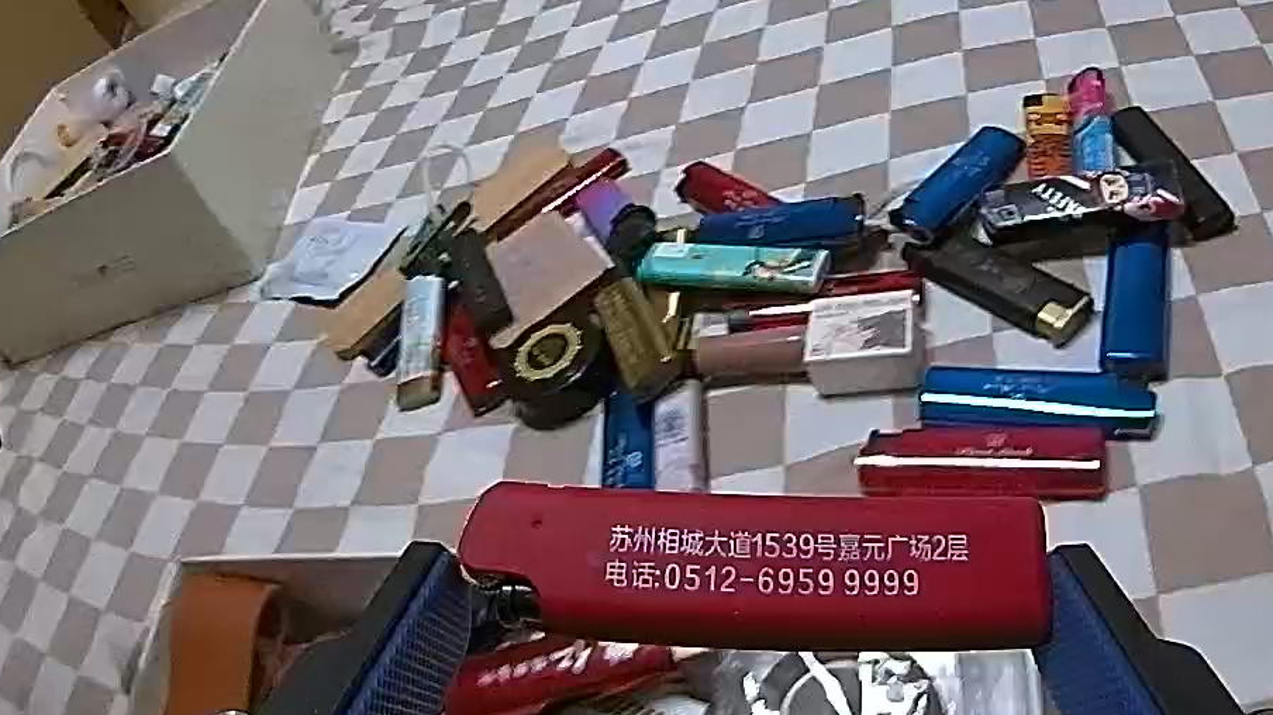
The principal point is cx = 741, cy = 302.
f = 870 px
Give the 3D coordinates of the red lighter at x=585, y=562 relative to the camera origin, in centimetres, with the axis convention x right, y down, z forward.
(-2.2, 3.1, 10.9)

